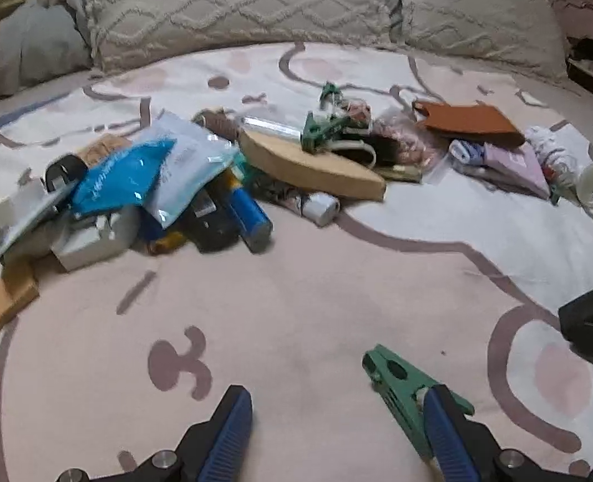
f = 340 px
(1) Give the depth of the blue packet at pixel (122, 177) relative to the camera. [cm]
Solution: 18.8 cm
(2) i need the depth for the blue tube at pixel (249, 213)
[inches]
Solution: 7.4 in
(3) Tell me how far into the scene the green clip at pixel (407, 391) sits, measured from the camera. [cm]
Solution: 11.7 cm
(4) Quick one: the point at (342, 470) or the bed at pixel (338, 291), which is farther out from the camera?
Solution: the bed at pixel (338, 291)
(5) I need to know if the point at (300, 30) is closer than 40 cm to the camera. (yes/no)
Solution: no
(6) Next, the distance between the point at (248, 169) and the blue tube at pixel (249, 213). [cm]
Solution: 4.3 cm
